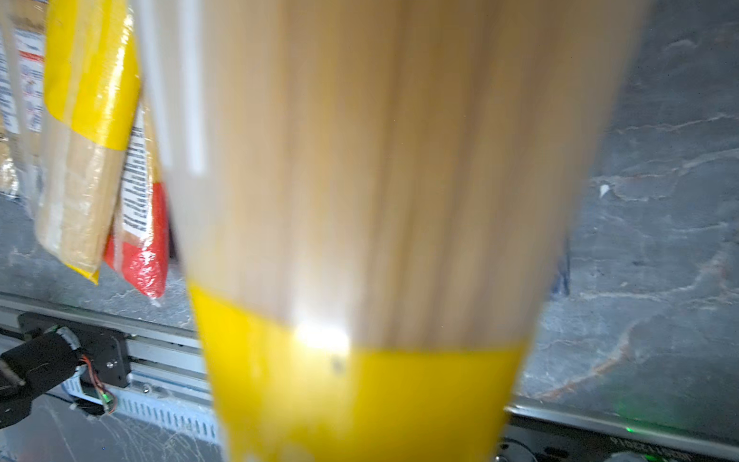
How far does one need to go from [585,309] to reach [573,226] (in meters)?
0.056

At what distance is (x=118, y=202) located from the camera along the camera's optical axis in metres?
0.269

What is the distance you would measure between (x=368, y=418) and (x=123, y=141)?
0.925 feet

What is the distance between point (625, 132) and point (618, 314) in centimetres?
11.1

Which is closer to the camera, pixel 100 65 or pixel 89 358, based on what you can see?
pixel 100 65

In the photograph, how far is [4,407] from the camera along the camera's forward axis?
0.929 ft

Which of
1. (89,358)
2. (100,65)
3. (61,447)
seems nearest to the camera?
(100,65)

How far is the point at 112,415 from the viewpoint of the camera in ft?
1.291

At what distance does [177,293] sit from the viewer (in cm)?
32.5

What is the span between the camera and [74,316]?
1.231 ft

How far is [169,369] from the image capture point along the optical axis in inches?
13.95

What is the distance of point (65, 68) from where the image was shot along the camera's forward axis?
0.684 feet

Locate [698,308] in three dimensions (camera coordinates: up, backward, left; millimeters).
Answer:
(-45, -224, -203)

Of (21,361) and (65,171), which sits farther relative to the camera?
(21,361)

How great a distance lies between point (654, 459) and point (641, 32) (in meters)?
0.254

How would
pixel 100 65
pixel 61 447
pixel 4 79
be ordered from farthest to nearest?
pixel 61 447 > pixel 4 79 > pixel 100 65

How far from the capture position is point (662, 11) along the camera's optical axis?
0.646ft

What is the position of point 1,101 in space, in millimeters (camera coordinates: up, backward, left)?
(119, -272, 356)

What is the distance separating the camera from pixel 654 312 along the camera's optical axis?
23.0 centimetres

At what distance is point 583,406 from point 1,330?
2.203 feet

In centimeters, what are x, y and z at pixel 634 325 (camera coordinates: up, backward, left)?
(-5.9, -23.4, -17.5)

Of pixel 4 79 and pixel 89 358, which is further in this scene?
pixel 89 358

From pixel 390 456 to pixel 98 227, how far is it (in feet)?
1.053
